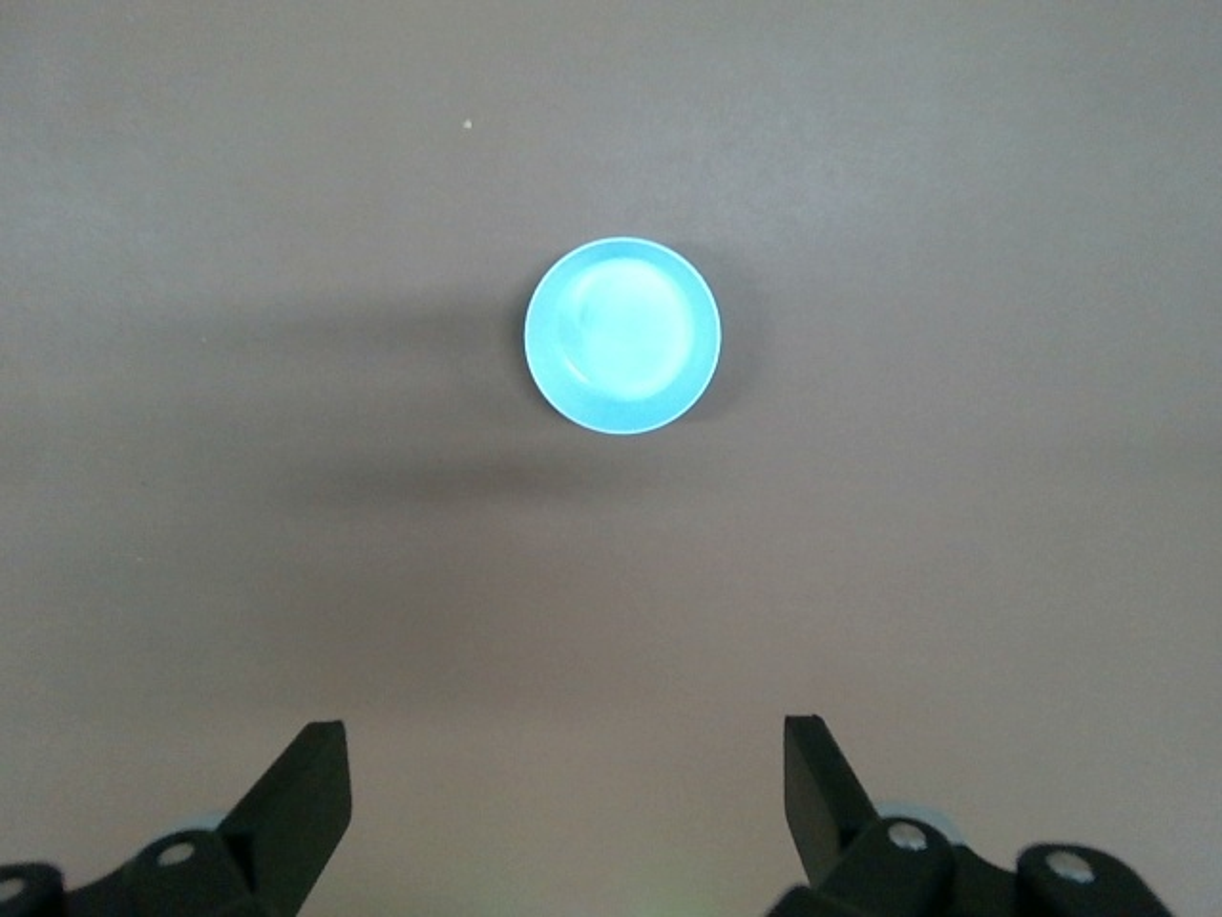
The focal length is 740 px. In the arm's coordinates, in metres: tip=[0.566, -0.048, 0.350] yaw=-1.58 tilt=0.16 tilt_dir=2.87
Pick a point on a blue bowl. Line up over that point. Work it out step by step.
Blue bowl: at (621, 316)
Going straight down, the gripper lands at: (615, 410)
Error right in the picture ≈ 0.004 m
Error up in the picture ≈ 0.061 m
Picture right, in the arm's axes = (cos(yaw), sin(yaw)) = (cos(-1.58), sin(-1.58)) = (-0.009, -1.000)
Picture up, in the arm's axes = (-sin(yaw), cos(yaw)) = (1.000, -0.009)
Move = error right × picture right + error up × picture up = 0.004 × (-0.009, -1.000) + 0.061 × (1.000, -0.009) = (0.061, -0.005) m
New position = tip + move = (0.566, -0.048) + (0.061, -0.005) = (0.627, -0.053) m
Distance to move = √(0.061² + (-0.005)²) = 0.061 m
Already lined up (within 0.02 m)? 0.061 ≥ 0.02, so no
